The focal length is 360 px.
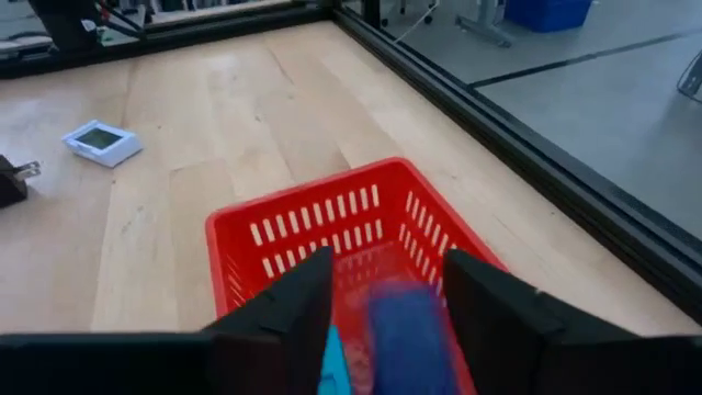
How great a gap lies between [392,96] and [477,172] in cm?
14.4

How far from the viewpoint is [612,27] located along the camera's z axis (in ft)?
8.904

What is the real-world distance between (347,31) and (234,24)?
6.68 inches

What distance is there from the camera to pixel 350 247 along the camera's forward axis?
220mm

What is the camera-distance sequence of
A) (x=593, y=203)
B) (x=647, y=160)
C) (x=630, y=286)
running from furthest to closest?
(x=647, y=160) > (x=593, y=203) > (x=630, y=286)

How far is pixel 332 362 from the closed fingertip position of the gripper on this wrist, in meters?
0.059

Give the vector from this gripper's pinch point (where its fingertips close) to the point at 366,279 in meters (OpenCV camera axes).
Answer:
(-0.002, 0.028, 0.099)

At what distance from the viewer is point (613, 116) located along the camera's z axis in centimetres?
183.8

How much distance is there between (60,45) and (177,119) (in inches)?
10.45

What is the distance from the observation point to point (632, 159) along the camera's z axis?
5.204 feet

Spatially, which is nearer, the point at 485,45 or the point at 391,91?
the point at 391,91

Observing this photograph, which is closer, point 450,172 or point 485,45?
point 450,172

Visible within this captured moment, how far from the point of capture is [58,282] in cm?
22.2

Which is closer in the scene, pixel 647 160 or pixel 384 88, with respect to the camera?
pixel 384 88

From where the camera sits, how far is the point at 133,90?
420mm

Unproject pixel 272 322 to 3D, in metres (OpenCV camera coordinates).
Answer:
(-0.014, 0.021, 0.061)

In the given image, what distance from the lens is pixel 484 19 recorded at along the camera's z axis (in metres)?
2.742

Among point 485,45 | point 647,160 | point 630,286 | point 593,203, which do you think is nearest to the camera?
point 630,286

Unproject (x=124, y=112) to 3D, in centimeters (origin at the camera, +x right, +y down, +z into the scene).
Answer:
(-24.7, -9.5, 38.1)

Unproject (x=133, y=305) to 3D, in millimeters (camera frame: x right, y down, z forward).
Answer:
(-129, 62, 207)

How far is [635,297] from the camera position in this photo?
0.191 meters

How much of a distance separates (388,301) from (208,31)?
50.8 cm

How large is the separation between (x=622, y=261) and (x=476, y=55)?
2591mm

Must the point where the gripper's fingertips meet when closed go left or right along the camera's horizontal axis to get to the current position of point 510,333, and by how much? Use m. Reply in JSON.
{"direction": "right", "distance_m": 0.020}

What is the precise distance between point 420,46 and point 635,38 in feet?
5.061

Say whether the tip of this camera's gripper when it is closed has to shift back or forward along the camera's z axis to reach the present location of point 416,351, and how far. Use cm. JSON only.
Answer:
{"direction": "forward", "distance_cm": 4.5}

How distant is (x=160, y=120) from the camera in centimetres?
36.5
